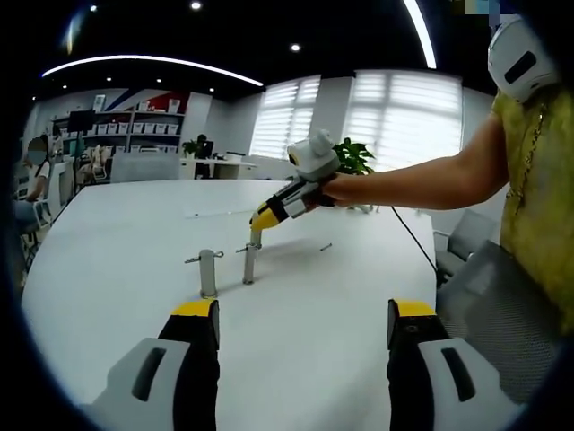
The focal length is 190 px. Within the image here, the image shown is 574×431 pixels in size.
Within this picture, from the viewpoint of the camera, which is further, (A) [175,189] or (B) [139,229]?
(A) [175,189]

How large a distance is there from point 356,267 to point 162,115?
17.856 ft

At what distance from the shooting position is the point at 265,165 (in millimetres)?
3830

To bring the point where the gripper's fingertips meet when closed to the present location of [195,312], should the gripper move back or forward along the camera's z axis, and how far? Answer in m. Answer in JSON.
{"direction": "back", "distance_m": 0.035}

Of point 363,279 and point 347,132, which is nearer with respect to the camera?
point 363,279

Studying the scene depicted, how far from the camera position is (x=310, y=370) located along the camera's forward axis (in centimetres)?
14.4

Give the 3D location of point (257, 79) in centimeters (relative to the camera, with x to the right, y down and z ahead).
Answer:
(-96.5, -315.0, 335.3)

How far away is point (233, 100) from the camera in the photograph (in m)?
4.670

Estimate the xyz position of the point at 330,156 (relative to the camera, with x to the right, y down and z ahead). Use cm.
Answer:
(4.9, -10.1, 29.2)

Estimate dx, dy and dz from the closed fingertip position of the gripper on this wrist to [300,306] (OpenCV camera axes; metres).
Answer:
(-0.003, 0.061, 0.124)

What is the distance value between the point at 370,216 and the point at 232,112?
5.447 metres

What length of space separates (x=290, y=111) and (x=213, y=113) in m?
2.754

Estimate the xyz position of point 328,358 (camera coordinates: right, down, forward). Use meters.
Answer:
(0.030, 0.149, 0.161)

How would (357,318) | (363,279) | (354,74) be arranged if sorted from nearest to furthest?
(357,318) → (363,279) → (354,74)

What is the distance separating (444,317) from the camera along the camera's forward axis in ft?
0.792

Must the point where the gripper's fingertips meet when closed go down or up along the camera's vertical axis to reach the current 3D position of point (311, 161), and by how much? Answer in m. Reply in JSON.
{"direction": "up", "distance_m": 0.150}

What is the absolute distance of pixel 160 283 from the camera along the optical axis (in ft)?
0.663

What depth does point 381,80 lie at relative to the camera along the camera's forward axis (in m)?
2.081

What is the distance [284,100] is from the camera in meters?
3.404

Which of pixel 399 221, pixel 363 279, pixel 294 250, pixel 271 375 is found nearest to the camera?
pixel 271 375

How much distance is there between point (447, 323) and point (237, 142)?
520.3 centimetres

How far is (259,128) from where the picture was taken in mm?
3969

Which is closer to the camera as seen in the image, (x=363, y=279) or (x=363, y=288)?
(x=363, y=288)

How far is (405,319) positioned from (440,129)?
264.0cm

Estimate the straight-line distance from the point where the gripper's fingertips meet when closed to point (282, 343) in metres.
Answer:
0.099

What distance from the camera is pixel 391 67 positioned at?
1.884 meters

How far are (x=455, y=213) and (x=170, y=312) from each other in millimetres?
2514
